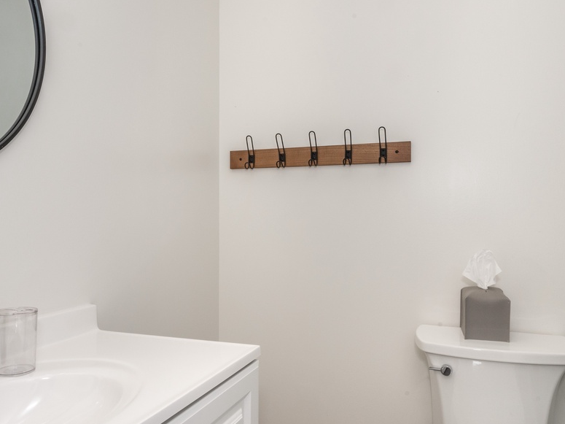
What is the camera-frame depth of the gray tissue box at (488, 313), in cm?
150.2
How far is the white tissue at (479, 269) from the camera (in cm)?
157.5
